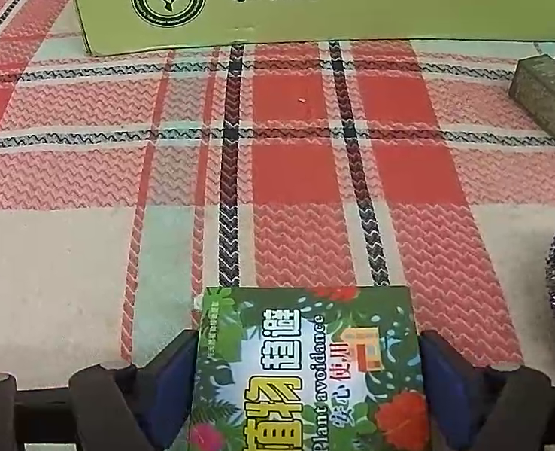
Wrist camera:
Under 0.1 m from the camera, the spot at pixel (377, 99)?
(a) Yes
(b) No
(b)
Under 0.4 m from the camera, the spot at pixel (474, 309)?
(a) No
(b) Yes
(b)
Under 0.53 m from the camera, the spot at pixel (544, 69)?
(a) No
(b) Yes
(b)
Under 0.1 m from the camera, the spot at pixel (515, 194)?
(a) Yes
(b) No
(b)
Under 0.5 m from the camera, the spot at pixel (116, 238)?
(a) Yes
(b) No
(a)
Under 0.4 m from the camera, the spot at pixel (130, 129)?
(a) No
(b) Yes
(b)
